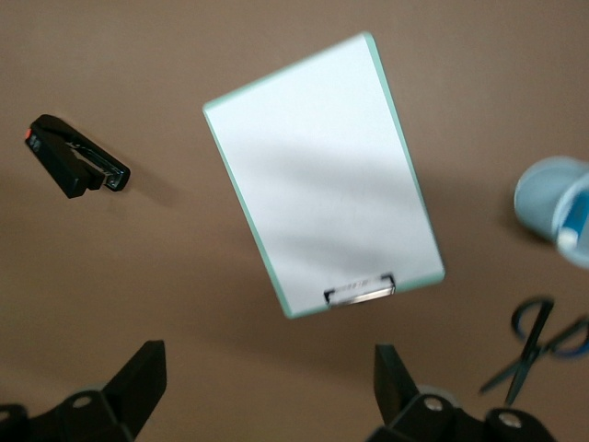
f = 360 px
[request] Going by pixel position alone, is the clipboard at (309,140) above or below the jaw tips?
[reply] The clipboard at (309,140) appears above the jaw tips in the camera image.
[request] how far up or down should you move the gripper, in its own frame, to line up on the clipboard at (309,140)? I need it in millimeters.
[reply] It's 128 mm up in the gripper's frame.
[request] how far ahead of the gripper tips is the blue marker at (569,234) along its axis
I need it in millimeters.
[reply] Still 147 mm.
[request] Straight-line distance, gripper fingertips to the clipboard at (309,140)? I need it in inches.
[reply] The gap is 12.6 in.
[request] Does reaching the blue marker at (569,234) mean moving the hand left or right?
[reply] Right, judging by the image.
